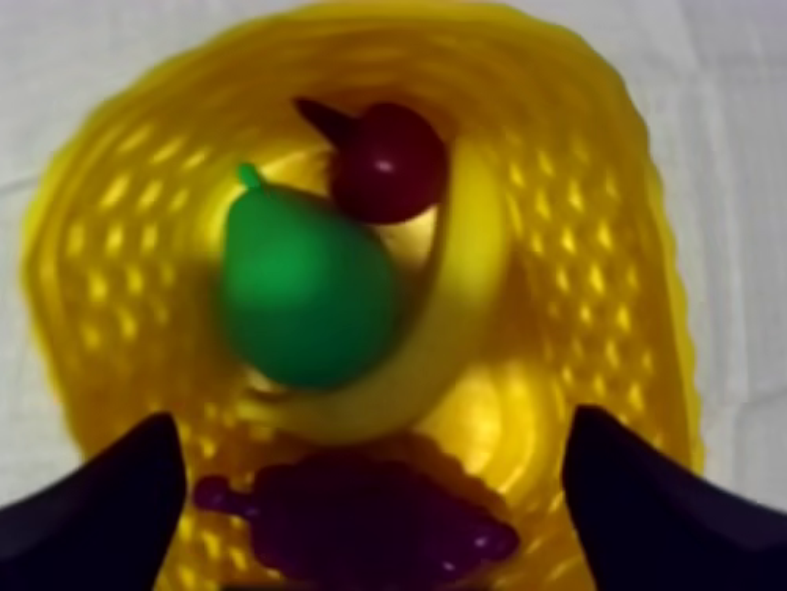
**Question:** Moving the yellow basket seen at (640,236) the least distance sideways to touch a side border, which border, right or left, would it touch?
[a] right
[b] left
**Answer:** [a] right

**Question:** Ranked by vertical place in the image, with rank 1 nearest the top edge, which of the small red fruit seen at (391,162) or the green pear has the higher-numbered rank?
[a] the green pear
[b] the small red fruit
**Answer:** [a] the green pear

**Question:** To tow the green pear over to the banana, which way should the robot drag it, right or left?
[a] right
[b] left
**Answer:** [a] right

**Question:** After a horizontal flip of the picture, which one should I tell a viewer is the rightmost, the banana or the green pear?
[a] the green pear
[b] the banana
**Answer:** [a] the green pear

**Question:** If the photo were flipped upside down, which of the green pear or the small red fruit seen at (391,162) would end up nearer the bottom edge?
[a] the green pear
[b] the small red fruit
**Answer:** [b] the small red fruit

